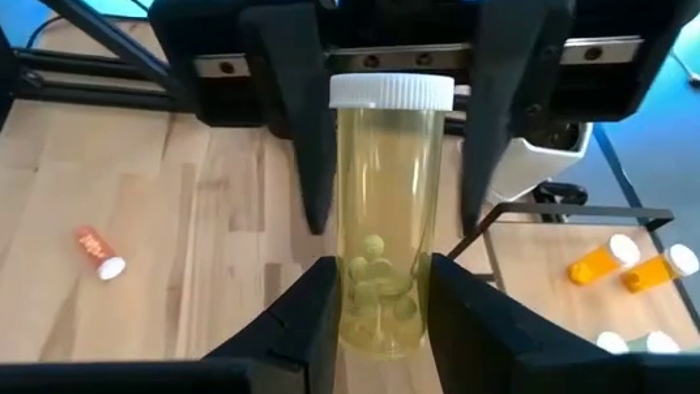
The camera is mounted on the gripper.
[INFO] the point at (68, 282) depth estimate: 1.4 feet
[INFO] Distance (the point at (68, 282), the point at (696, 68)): 11.9 feet
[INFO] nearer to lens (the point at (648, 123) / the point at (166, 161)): the point at (166, 161)
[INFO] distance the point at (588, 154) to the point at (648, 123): 1.9 feet
